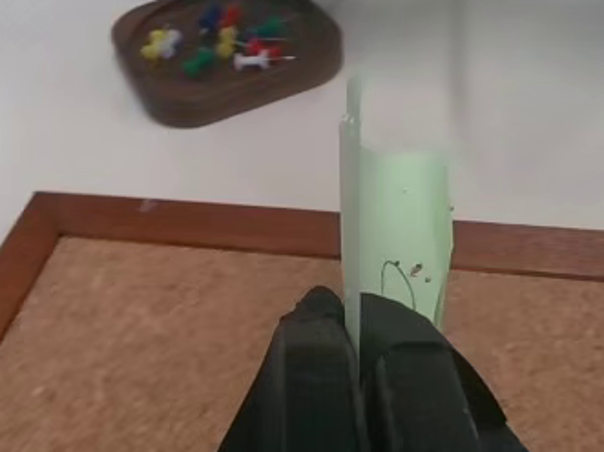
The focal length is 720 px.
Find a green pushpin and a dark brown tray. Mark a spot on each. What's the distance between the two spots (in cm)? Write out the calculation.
Green pushpin: at (196, 66), depth ≈ 29.1 cm
Dark brown tray: at (179, 99), depth ≈ 27.8 cm
Offset across the image ≈ 1.7 cm
Depth offset = 29.1 - 27.8 = 1.3 cm
Distance = √(offset across the image² + depth offset²) = √(1.7² + 1.3²) = 2.1 cm
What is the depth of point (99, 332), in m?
0.204
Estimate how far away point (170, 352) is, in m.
0.196
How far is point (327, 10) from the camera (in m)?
0.325
